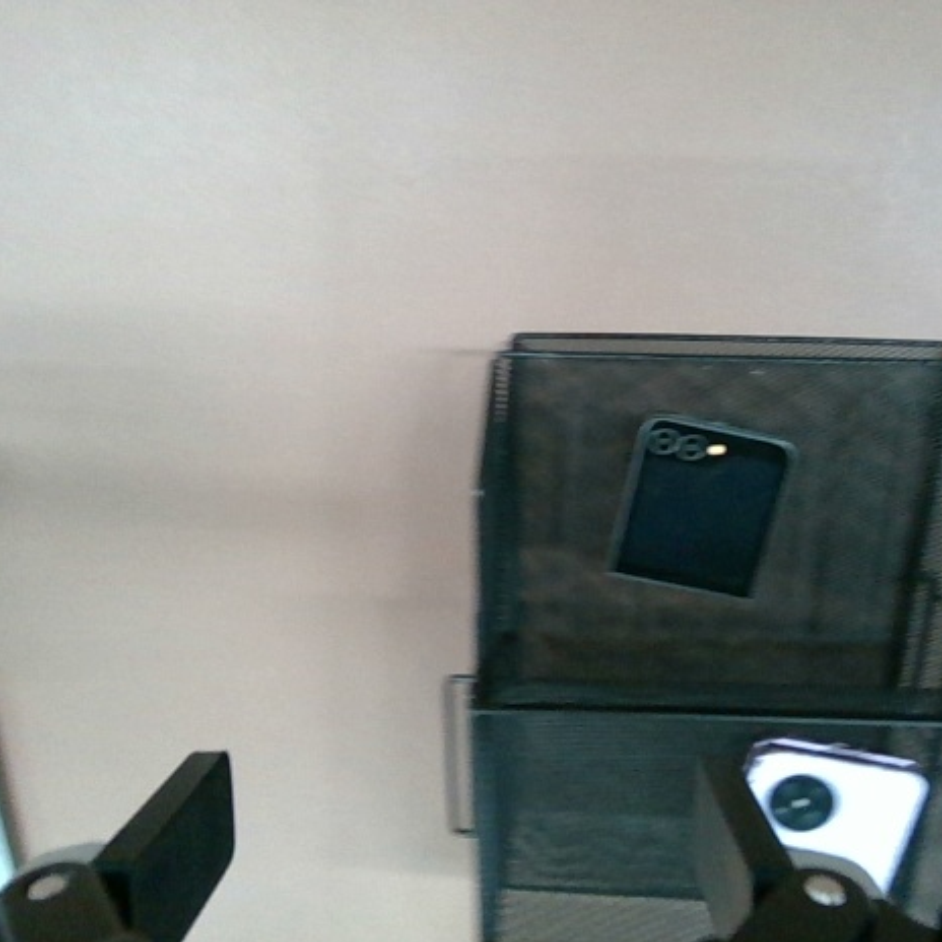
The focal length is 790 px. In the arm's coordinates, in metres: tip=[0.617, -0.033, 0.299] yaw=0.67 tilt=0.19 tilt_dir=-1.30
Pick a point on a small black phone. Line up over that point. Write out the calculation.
Small black phone: at (705, 482)
Spot straight below the gripper: (537, 445)
Gap right in the picture: about 0.082 m
Gap up in the picture: about 0.001 m
Picture right, in the arm's axes = (cos(yaw), sin(yaw)) = (cos(0.67), sin(0.67)) = (0.784, 0.621)
Picture up, in the arm's axes = (-sin(yaw), cos(yaw)) = (-0.621, 0.784)
Move = gap right * picture right + gap up * picture up = 0.082 * (0.784, 0.621) + 0.001 * (-0.621, 0.784) = (0.064, 0.052) m
Goal = tip + move = (0.617, -0.033) + (0.064, 0.052) = (0.681, 0.019) m
Length of the move = sqrt(0.064^2 + 0.052^2) = 0.082 m
Lined up before moving (within 0.02 m)? 0.082 >= 0.02, so no
